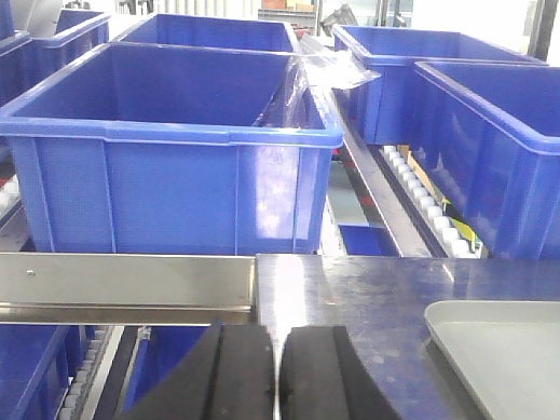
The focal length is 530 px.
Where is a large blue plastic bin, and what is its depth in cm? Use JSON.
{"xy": [168, 194], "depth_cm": 56.8}
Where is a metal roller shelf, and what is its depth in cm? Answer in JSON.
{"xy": [93, 283], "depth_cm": 60.9}
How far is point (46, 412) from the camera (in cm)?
111.4
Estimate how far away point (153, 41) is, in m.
1.163
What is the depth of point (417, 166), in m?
0.971
